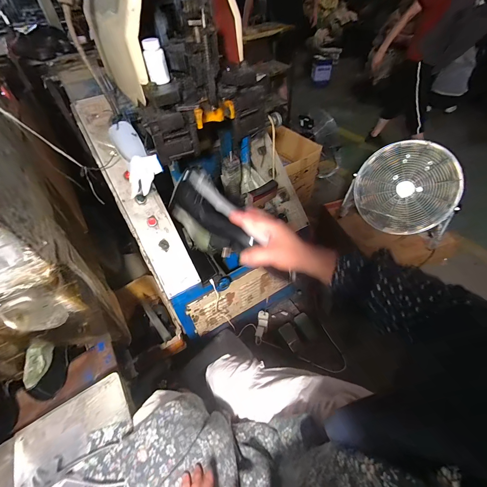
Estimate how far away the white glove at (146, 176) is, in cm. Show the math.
Opposite edges: (145, 156), (145, 196)
Real size ≈ 11.7 cm
Size in the image = 196 - 156 = 40 px
Focal length ≈ 250 px
Depth = focal length × real size / size in the image = 250 × 11.7 / 40 = 73.1 cm
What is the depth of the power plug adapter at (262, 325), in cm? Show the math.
Opposite edges: (264, 310), (260, 337)
Real size ≈ 13.6 cm
Size in the image = √((264 - 260)² + (337 - 310)²) = 27 px
Depth = focal length × real size / size in the image = 250 × 13.6 / 27 = 125.9 cm
